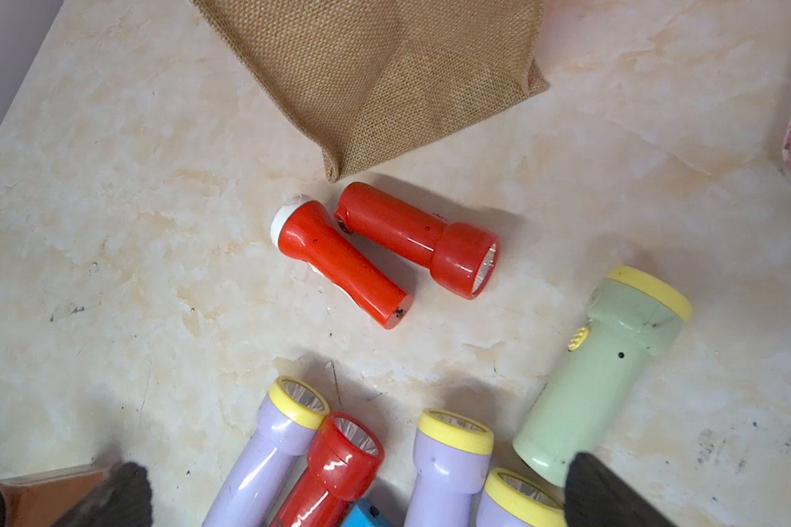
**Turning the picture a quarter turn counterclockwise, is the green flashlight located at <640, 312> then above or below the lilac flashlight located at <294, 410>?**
above

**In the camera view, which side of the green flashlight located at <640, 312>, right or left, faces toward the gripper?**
left

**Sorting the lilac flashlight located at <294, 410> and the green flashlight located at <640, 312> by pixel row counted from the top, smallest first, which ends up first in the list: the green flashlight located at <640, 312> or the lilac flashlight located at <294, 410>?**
the green flashlight

